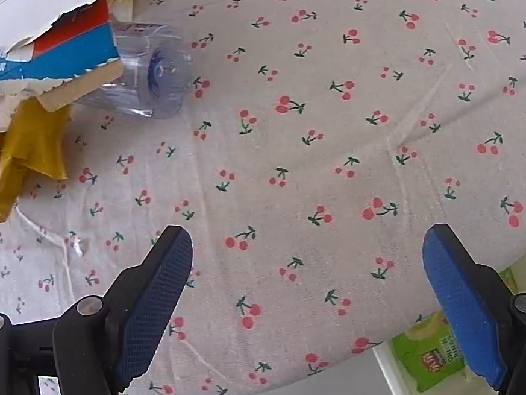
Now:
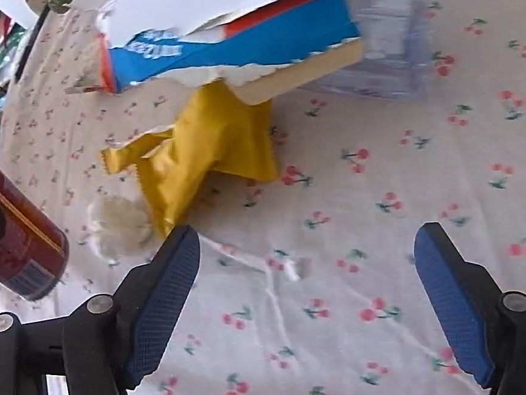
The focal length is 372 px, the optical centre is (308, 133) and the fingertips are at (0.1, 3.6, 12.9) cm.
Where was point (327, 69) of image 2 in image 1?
[96, 84]
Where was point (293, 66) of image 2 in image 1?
[73, 80]
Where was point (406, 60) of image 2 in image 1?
[149, 81]
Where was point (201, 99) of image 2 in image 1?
[20, 106]
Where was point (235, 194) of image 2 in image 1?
[50, 188]
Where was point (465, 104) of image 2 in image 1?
[208, 121]
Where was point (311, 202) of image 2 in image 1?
[94, 195]
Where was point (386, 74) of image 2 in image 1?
[142, 93]
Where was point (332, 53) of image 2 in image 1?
[99, 71]
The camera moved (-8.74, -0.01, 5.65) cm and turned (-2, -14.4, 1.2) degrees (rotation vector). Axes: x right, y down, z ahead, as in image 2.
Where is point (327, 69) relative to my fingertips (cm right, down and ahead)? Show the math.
In image 1: (96, 84)
Lens distortion: too large to triangulate
Depth ≈ 16.2 cm
Right of the camera = (x - centre x) * depth / focal length = (327 - 308) * 16.2 / 372 = 0.8 cm
Down from the camera = (y - centre y) * depth / focal length = (69 - 133) * 16.2 / 372 = -2.8 cm
Offset = (right, down, depth) - fingertips = (0.8, -2.8, 16.2) - (0.1, 3.6, 12.9) = (0.7, -6.4, 3.3) cm
Between the fingers? no
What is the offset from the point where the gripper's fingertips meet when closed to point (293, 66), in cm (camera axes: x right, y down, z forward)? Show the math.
In image 1: (73, 80)
Lens distortion: too large to triangulate
Depth ≈ 16.0 cm
Right of the camera = (x - centre x) * depth / focal length = (293 - 308) * 16.0 / 372 = -0.6 cm
Down from the camera = (y - centre y) * depth / focal length = (66 - 133) * 16.0 / 372 = -2.9 cm
Offset = (right, down, depth) - fingertips = (-0.6, -2.9, 16.0) - (0.1, 3.6, 12.9) = (-0.7, -6.5, 3.1) cm
Between the fingers? no
